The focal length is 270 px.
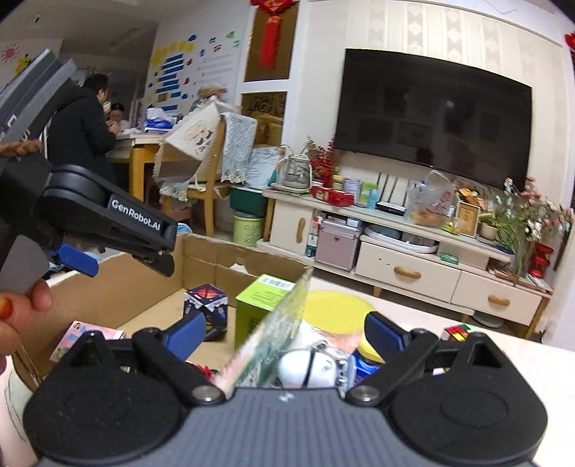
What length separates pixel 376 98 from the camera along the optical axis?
49.68 inches

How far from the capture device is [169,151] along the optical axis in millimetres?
1310

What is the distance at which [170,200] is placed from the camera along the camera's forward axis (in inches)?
63.36

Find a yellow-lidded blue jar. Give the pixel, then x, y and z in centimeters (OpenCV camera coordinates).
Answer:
(366,359), at (8.8, 11.9, 27.3)

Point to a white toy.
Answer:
(309, 366)

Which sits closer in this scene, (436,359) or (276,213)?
(436,359)

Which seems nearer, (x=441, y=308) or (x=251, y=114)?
(x=441, y=308)

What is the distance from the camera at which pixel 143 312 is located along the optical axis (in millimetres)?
331

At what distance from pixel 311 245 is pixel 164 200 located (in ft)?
3.259

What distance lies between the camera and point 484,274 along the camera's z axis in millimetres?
1015

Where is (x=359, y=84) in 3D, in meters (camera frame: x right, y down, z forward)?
(0.415, -0.966, 1.275)

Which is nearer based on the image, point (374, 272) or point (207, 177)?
point (374, 272)

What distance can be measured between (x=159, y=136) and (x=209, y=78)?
2.855 ft

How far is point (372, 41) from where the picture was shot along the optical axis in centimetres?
118.0

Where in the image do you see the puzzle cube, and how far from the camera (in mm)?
(206, 299), 293 mm

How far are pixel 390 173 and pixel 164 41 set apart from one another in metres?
2.577

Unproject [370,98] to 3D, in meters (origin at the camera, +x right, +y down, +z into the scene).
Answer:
(0.466, -0.870, 1.276)

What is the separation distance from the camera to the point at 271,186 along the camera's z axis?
1485mm

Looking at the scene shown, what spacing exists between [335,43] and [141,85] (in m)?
2.224

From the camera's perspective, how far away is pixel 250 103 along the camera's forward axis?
1.675m
